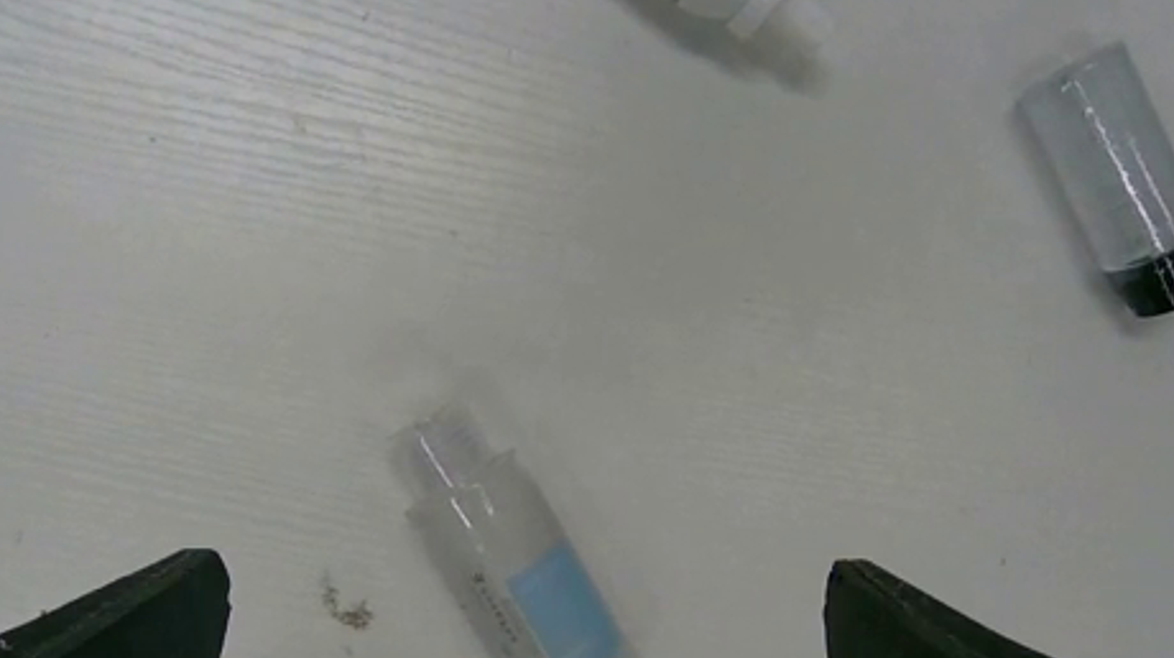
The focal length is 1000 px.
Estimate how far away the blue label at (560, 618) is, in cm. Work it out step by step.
Actual size ≈ 2.4 cm
Endpoints: (533, 635), (599, 596)
Size in pixels = √((599 - 533)² + (635 - 596)²) = 77 px
Depth = focal length · actual size / size in pixels = 1000 · 2.4 / 77 = 31.2 cm
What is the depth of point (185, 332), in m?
0.313
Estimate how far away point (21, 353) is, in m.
0.306
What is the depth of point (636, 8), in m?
0.328
